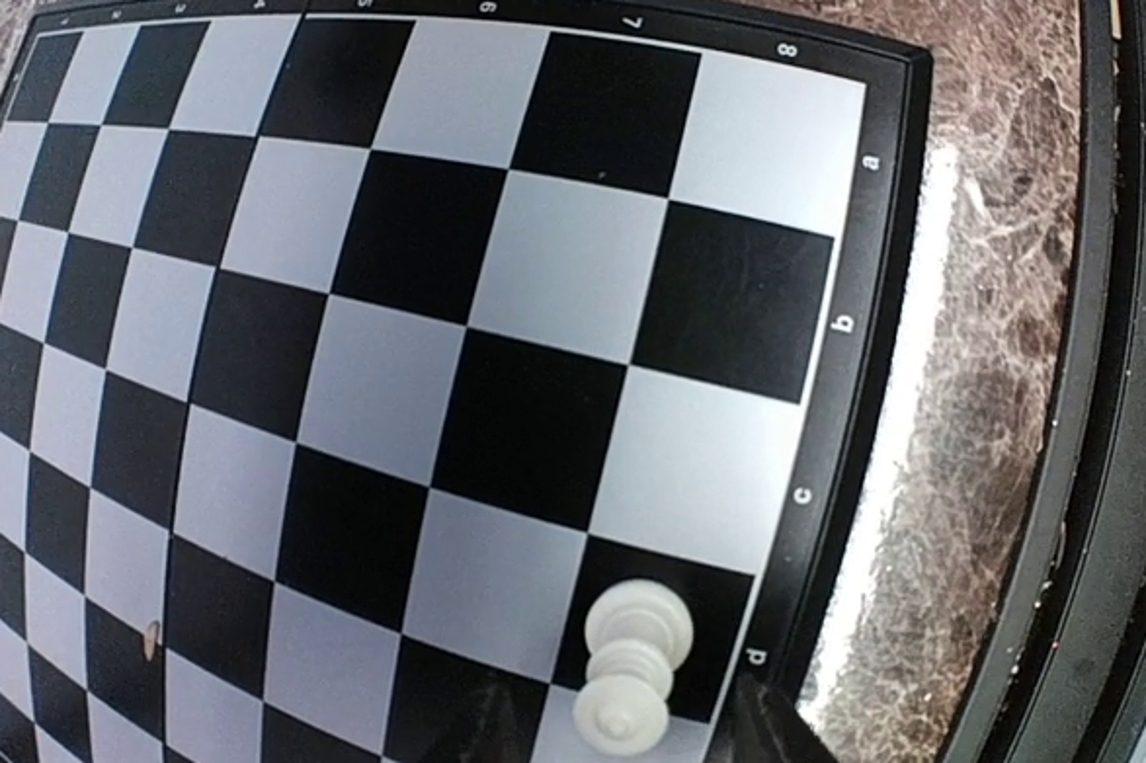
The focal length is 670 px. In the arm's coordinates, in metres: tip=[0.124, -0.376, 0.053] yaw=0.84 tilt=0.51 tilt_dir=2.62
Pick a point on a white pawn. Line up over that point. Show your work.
White pawn: pixel (639, 627)
Where the gripper would land: (624, 717)
Gap right in the image ≈ 0.001 m
Gap up in the image ≈ 0.012 m
Image right, in the arm's axes = (cos(yaw), sin(yaw)) = (cos(0.84), sin(0.84)) = (0.667, 0.745)
Image up, in the arm's axes = (-sin(yaw), cos(yaw)) = (-0.745, 0.667)
Move = gap right · image right + gap up · image up = 0.001 · (0.667, 0.745) + 0.012 · (-0.745, 0.667) = (-0.008, 0.009) m
Goal = tip + move = (0.124, -0.376) + (-0.008, 0.009) = (0.116, -0.367) m
Length of the move = √((-0.008)² + 0.009²) = 0.012 m
Lined up before moving (within 0.02 m)? 0.012 < 0.02, so yes
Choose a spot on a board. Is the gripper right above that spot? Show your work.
Board: pixel (432, 319)
Where the gripper would land: (624, 717)
Gap right in the image ≈ -0.038 m
Gap up in the image ≈ 0.065 m
Image right, in the arm's axes = (cos(yaw), sin(yaw)) = (cos(0.84), sin(0.84)) = (0.667, 0.745)
Image up, in the arm's axes = (-sin(yaw), cos(yaw)) = (-0.745, 0.667)
Move = gap right · image right + gap up · image up = -0.038 · (0.667, 0.745) + 0.065 · (-0.745, 0.667) = (-0.074, 0.015) m
Goal = tip + move = (0.124, -0.376) + (-0.074, 0.015) = (0.050, -0.361) m
Length of the move = √((-0.074)² + 0.015²) = 0.076 m
Lined up (within 0.02 m)? 0.076 ≥ 0.02, so no
